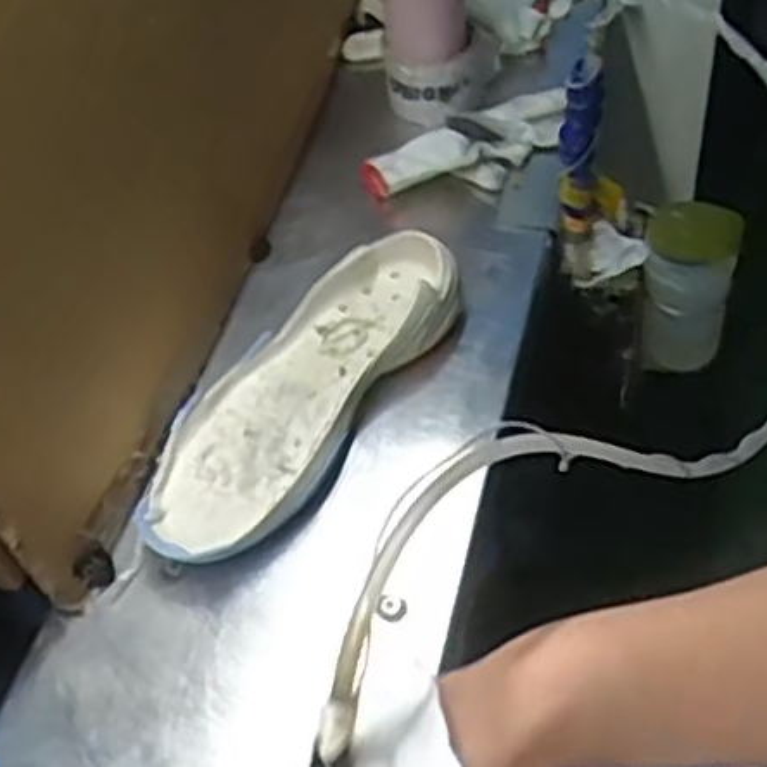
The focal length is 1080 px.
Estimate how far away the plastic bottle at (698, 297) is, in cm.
92.2
